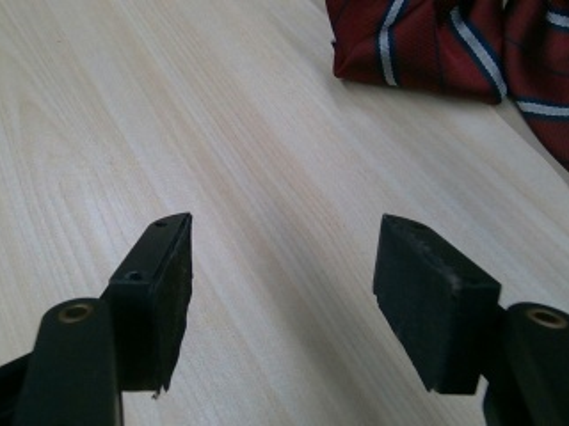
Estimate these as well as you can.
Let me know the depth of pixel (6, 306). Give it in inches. Around 6.4 inches.
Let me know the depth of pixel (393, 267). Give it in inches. Around 3.8 inches.
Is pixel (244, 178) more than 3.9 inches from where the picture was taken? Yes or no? Yes.
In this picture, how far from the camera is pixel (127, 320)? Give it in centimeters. Around 6.7 centimeters.
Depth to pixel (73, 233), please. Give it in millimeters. Around 167 millimeters.
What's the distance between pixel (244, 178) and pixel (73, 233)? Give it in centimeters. Around 8.2 centimeters.
